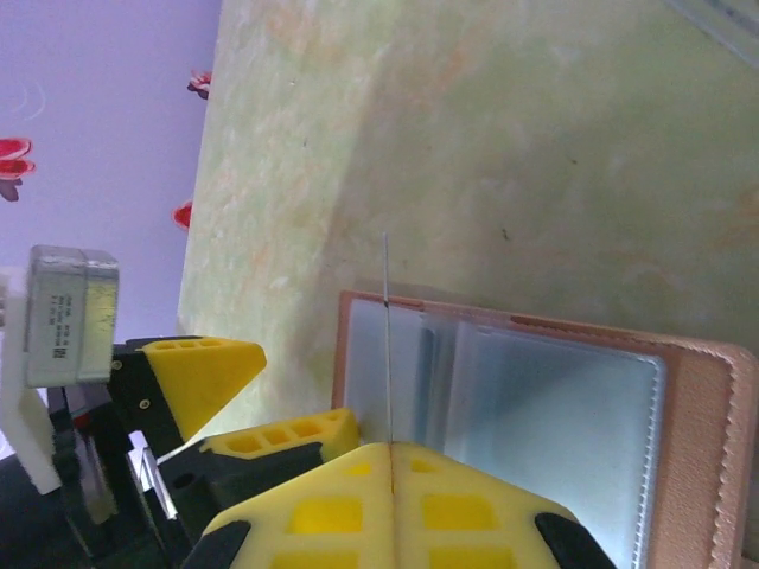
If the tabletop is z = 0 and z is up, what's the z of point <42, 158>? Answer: It's 15.1 cm up.
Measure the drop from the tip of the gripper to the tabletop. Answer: The drop is 5.8 cm.
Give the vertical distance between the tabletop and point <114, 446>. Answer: It's 9.3 cm up.
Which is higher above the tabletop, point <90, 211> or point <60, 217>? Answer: It's point <60, 217>.
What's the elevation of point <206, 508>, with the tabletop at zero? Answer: Its height is 7.5 cm.
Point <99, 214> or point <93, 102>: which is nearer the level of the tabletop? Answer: Point <99, 214> is lower.
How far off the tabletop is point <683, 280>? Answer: It's 0.0 cm up.
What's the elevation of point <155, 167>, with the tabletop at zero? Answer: It's 3.4 cm up.
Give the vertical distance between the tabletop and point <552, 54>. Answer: Its height is 0.0 cm.
